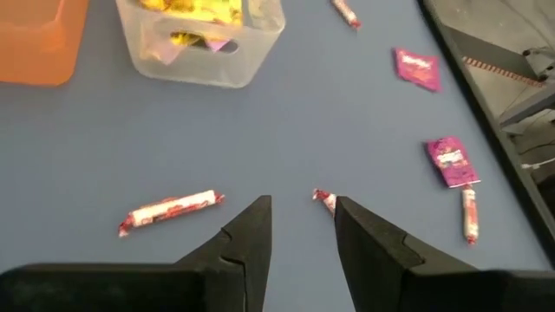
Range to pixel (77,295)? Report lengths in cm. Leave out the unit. 4
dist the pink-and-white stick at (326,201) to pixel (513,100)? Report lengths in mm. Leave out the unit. 3126
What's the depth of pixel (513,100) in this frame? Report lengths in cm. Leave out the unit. 253
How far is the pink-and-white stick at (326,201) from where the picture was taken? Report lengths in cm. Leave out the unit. 28
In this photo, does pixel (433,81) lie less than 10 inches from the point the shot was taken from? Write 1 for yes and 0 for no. 0
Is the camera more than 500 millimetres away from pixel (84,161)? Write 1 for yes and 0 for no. 0
